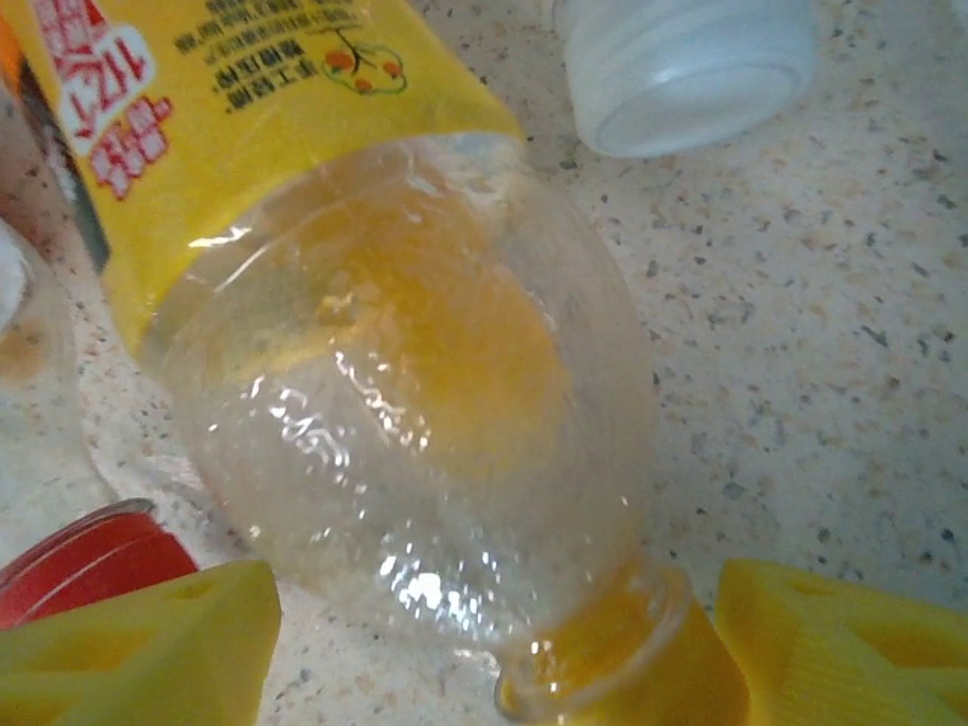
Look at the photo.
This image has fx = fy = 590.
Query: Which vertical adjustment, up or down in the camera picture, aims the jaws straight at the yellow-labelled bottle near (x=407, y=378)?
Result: Up from the camera's view.
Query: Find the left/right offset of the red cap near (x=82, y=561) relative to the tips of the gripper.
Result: Something like 61 millimetres left.
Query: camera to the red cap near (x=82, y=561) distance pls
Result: About 86 millimetres.
